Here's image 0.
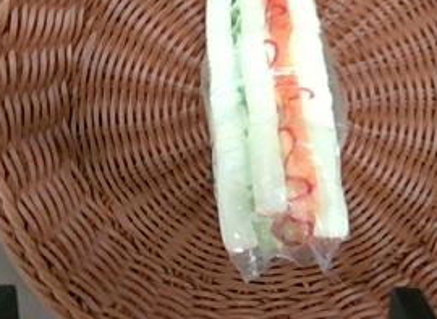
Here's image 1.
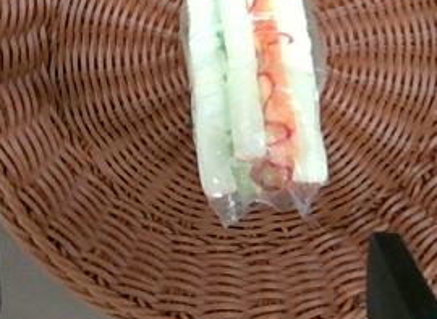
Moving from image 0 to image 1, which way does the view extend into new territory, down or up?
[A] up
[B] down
[B] down
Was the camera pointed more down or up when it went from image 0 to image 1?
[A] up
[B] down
[B] down
